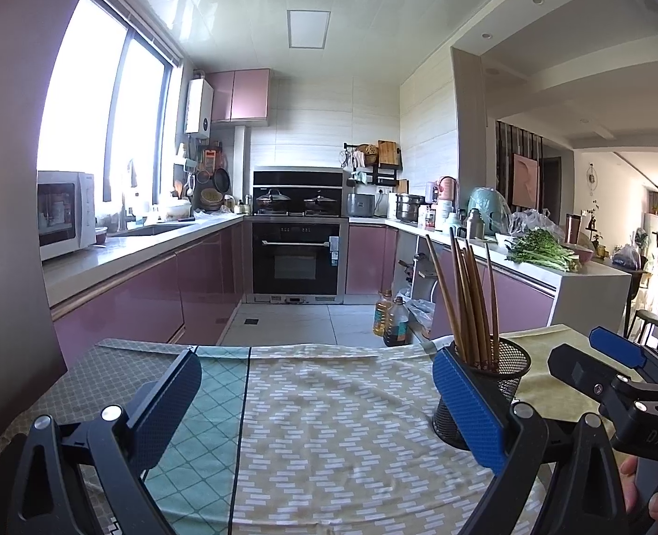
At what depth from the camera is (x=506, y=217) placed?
1606 millimetres

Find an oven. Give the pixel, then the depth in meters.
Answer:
(298, 259), 2.519 meters

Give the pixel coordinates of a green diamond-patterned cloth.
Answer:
(202, 417)

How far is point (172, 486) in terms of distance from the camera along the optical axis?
16.5 cm

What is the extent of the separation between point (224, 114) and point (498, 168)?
3287mm

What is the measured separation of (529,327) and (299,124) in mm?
2774

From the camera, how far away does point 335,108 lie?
2739mm

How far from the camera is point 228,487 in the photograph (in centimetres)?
18.0

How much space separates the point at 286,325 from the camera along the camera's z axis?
7.108 ft

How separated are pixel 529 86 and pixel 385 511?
11.087 feet

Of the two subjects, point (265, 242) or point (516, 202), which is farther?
point (516, 202)

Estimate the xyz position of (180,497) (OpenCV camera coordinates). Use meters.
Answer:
(-0.120, 0.190, 0.156)

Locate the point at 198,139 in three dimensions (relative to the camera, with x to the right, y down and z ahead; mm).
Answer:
(-1238, -1237, 2379)

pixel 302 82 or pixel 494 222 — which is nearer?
pixel 494 222

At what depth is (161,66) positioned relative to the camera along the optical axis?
1.697 metres

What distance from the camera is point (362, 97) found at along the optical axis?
2730mm

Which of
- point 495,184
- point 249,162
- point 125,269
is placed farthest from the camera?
point 495,184

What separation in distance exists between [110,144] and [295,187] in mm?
1726

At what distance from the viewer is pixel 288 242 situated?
247.0cm
